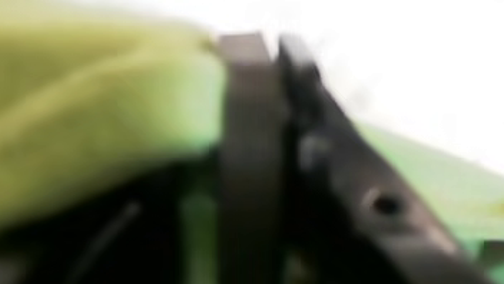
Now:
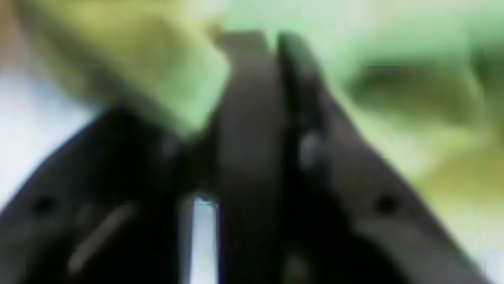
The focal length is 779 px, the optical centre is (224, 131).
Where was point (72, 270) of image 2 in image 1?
on the gripper
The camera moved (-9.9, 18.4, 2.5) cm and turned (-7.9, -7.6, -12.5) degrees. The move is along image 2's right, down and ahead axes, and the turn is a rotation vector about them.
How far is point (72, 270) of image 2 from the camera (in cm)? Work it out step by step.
Match in image 1: it moves with the camera, so can't triangulate
Estimated depth ≈ 8.3 cm
